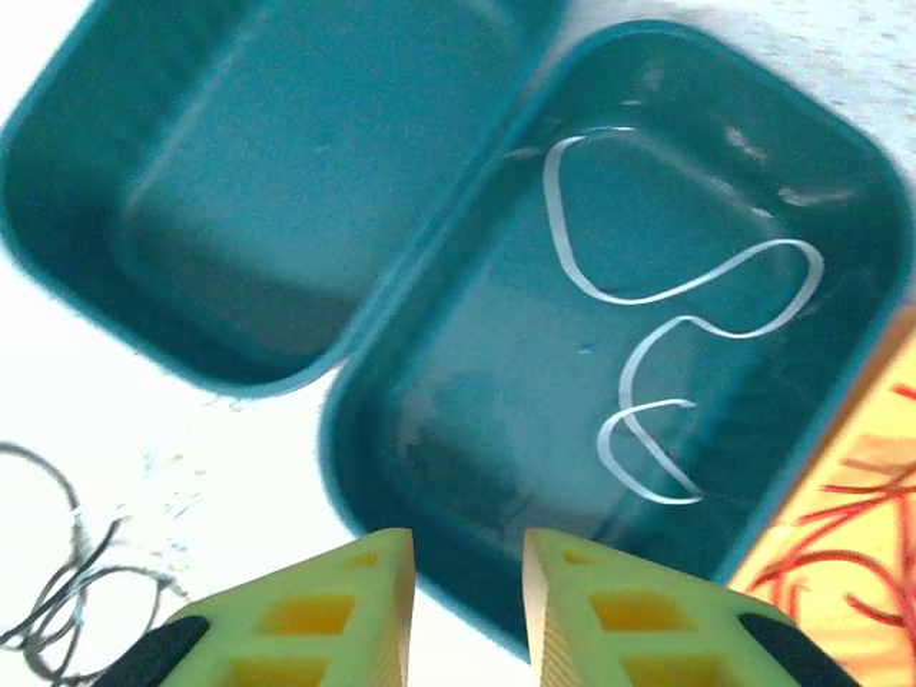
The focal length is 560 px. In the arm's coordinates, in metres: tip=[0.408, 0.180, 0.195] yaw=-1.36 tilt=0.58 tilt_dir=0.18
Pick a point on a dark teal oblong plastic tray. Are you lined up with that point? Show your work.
Dark teal oblong plastic tray: at (465, 414)
Going straight down, the gripper lands at: (459, 466)
Offset right in the picture: about 0.004 m
Offset up in the picture: about 0.025 m
Picture right, in the arm's axes = (cos(yaw), sin(yaw)) = (cos(-1.36), sin(-1.36)) = (0.209, -0.978)
Picture up, in the arm's axes = (-sin(yaw), cos(yaw)) = (0.978, 0.209)
Move = offset right * picture right + offset up * picture up = 0.004 * (0.209, -0.978) + 0.025 * (0.978, 0.209) = (0.025, 0.001) m
Goal = tip + move = (0.408, 0.180) + (0.025, 0.001) = (0.433, 0.181) m
Distance to move = sqrt(0.025^2 + 0.001^2) = 0.025 m
Lined up (within 0.02 m)? 0.025 >= 0.02, so no
